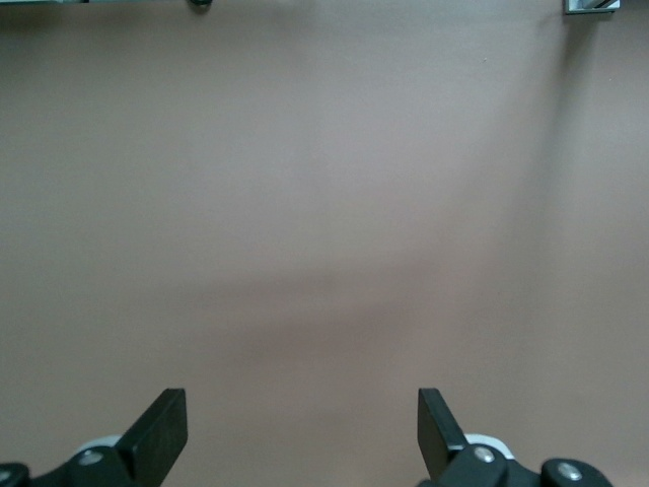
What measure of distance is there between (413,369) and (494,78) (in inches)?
18.20

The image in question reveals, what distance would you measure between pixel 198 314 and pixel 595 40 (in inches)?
28.53

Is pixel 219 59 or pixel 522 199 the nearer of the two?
pixel 219 59

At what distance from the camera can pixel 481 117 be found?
0.59 m

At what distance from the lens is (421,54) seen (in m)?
0.57

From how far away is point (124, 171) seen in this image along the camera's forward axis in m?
0.55

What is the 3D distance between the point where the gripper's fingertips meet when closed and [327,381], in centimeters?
47.5

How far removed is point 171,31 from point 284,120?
0.628ft

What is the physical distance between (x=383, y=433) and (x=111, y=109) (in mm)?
637

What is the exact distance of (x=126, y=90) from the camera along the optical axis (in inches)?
21.20

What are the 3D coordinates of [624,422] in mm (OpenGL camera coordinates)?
(509, -300, -670)

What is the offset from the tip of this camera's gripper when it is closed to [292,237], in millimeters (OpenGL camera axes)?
(-42, 77, -419)

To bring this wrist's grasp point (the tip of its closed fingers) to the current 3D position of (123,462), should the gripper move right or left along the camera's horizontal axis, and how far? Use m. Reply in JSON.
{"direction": "left", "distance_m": 0.047}

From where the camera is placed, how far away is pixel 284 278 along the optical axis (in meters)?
0.59

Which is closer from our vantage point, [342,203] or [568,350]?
[342,203]

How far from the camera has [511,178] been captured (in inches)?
23.69

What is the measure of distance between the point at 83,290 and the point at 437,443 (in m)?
0.59

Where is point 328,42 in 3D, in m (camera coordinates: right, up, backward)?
(0.000, 0.292, -0.555)

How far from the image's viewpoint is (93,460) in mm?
103

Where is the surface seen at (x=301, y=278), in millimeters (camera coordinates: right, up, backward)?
(-39, -46, -592)

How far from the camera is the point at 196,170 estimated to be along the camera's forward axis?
56.0cm

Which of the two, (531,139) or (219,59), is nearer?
(219,59)

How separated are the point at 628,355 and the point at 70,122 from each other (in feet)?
3.08

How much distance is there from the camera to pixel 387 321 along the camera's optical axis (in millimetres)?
612

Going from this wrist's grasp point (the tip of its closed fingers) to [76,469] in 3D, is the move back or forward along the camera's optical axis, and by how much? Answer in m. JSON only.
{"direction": "back", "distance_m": 0.064}
